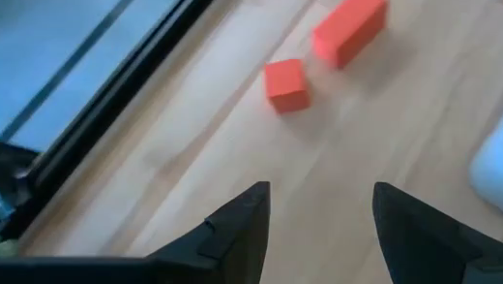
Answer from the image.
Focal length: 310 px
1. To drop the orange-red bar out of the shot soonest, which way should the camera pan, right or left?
left
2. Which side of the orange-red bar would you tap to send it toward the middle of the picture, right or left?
right
